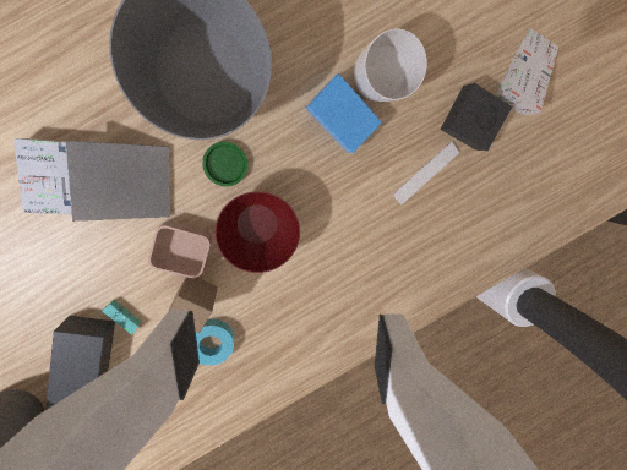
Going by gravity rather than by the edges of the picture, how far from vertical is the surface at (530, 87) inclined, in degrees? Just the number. 71
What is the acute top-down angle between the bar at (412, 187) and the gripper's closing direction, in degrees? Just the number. 42
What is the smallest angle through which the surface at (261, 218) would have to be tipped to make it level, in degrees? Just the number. 0
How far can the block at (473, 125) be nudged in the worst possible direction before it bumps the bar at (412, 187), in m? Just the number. 0.007
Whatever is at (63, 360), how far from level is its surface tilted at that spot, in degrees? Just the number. 0
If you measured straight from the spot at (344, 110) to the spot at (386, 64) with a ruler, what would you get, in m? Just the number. 0.087
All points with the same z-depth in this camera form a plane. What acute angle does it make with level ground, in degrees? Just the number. 18
